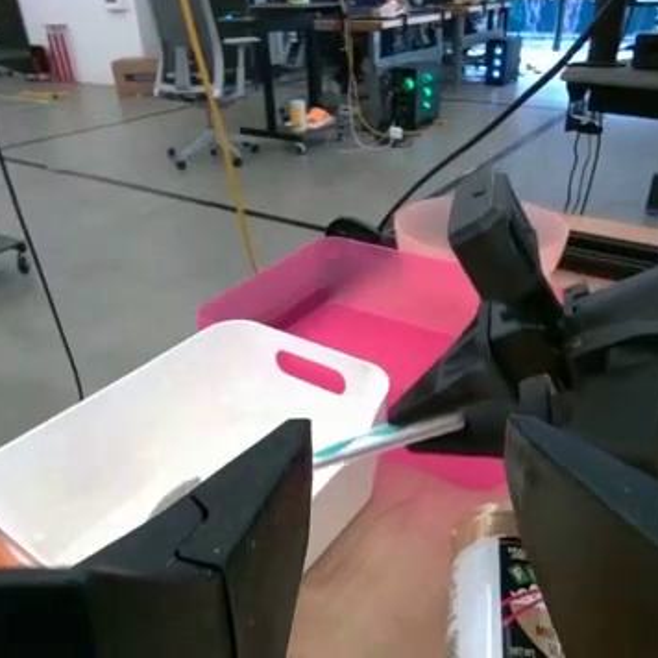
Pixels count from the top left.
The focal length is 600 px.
How far to go forward till I'm level with the white bin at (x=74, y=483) (m)? Answer in JSON.
Answer: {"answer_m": 0.181}
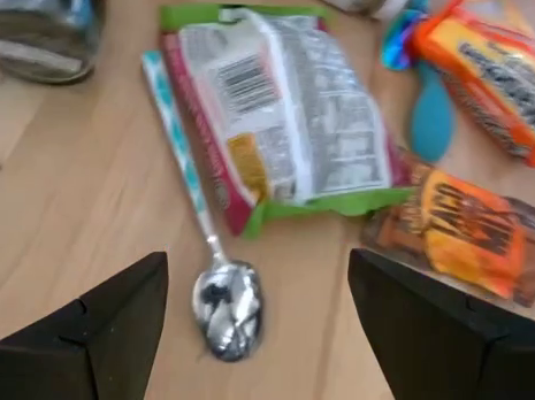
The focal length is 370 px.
How far to go forward till I'm level with the green-edged food pack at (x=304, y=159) (m)? Answer in JSON.
Answer: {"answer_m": 0.090}
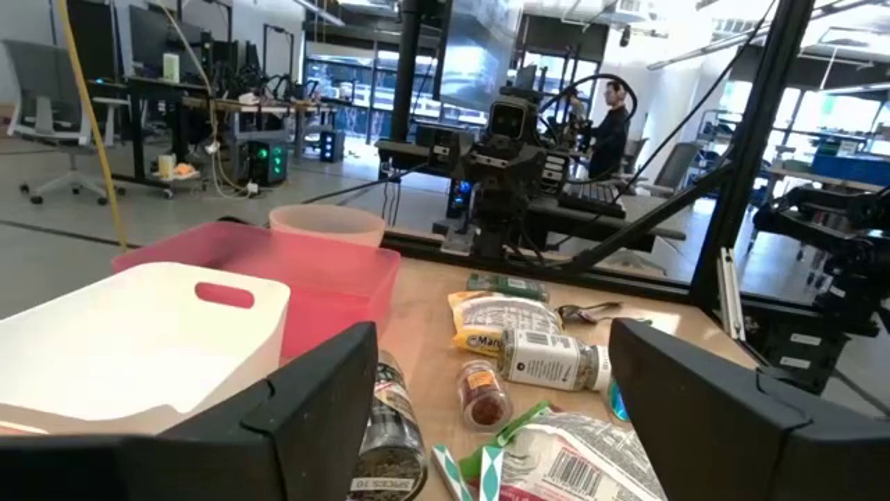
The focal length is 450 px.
How far to go forward till I'm level with the white bin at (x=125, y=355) (m)? Answer in JSON.
Answer: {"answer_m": 0.228}
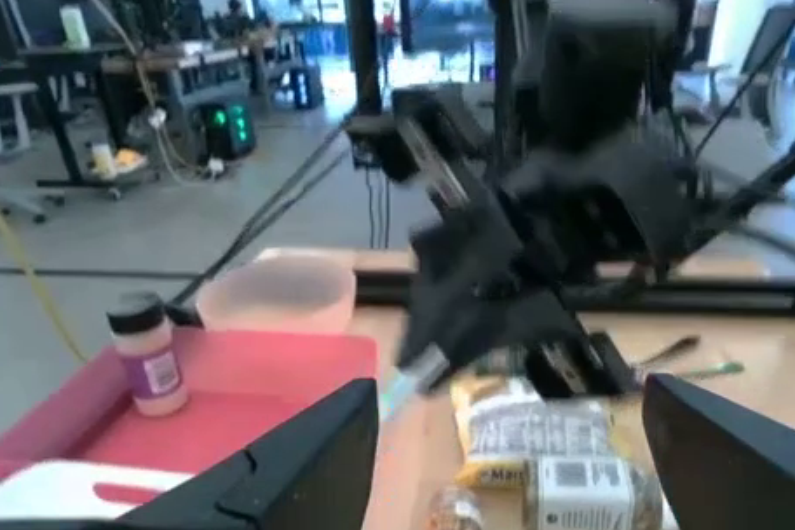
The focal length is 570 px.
How far to go forward till I'm level with the spice bottle at (x=595, y=497) (m)? Answer in JSON.
Answer: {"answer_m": 0.218}
